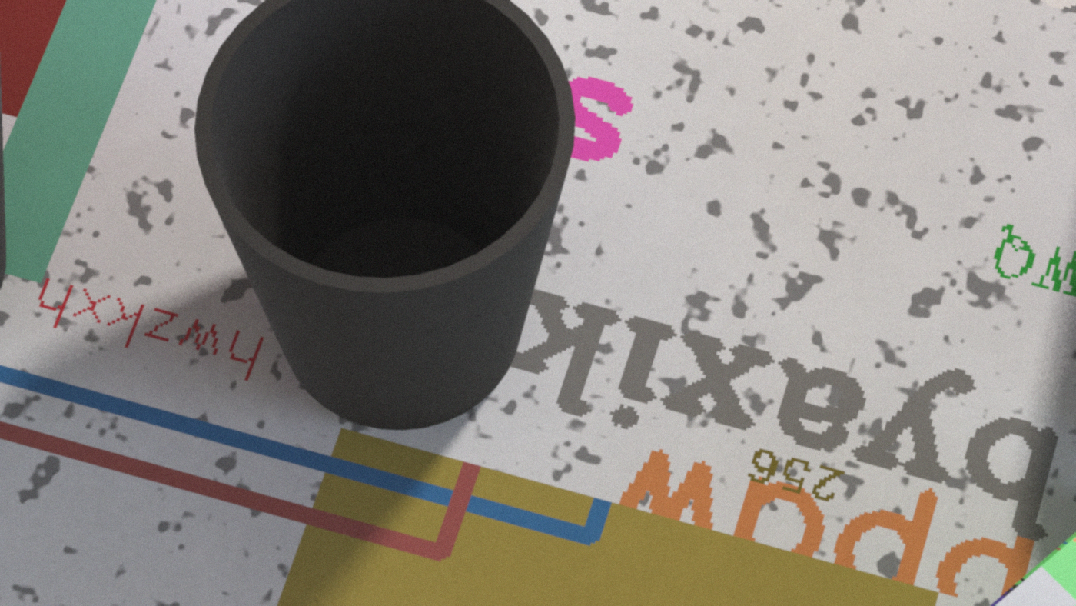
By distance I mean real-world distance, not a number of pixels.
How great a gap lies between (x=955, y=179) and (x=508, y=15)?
0.405ft

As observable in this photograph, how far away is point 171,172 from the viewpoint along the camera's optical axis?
781mm

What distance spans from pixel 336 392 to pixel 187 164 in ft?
0.23

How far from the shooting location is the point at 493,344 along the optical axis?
2.384ft

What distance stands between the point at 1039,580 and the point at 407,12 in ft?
0.54

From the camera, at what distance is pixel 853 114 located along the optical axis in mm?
787

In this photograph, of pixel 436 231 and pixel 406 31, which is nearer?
pixel 406 31

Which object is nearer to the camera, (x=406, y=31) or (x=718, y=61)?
(x=406, y=31)

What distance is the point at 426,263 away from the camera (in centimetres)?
76.6

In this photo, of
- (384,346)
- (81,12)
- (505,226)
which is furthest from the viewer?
(81,12)

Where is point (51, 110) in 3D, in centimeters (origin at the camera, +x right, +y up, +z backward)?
(-10.2, 4.1, -78.8)

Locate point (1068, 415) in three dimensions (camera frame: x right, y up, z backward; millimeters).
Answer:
(107, -23, -754)

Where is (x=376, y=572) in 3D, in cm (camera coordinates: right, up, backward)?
(-3.2, -5.3, -73.9)

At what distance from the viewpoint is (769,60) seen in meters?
0.79

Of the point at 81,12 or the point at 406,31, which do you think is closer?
the point at 406,31

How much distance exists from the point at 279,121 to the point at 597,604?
0.373 feet

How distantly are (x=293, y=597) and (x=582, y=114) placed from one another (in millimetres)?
124

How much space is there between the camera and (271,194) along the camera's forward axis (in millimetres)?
737

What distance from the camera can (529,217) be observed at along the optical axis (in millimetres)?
683

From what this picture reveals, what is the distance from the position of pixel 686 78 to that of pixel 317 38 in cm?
10.4

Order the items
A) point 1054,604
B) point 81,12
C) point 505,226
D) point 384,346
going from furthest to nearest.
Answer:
point 81,12 → point 505,226 → point 384,346 → point 1054,604

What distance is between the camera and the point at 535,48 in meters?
0.70

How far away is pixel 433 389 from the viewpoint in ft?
2.40
